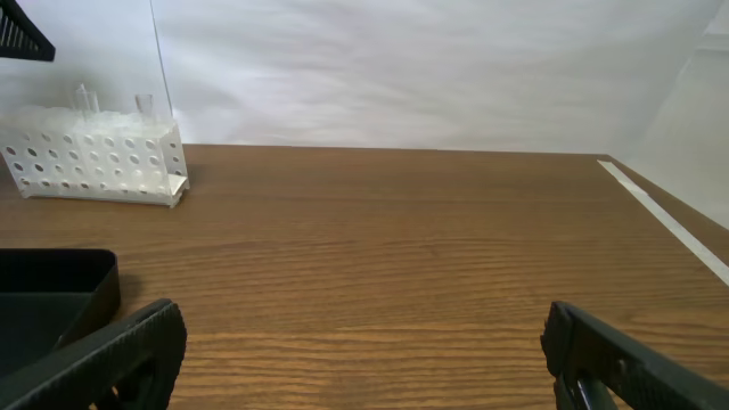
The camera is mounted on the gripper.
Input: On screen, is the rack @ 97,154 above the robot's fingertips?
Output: Yes.
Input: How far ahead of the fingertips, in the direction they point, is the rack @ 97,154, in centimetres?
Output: 28.8 centimetres.
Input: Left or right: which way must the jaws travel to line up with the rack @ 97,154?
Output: Left.
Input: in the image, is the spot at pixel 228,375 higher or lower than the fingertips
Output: Lower.
